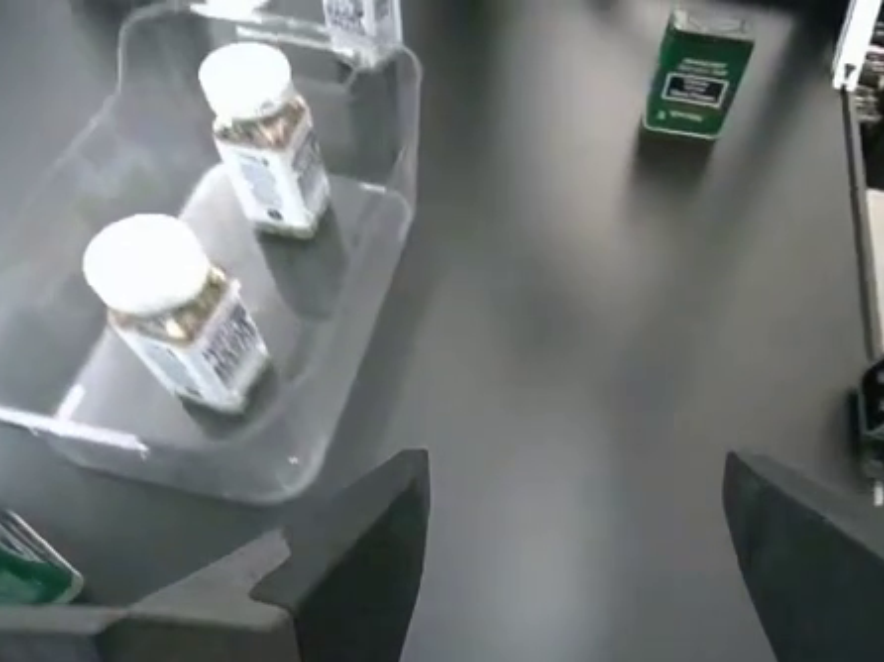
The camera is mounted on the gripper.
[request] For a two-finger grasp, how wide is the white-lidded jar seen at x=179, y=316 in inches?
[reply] 2.2 in.
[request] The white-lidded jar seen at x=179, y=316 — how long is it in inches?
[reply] 4.2 in.
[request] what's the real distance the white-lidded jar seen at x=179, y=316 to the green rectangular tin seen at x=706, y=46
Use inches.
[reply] 14.3 in.
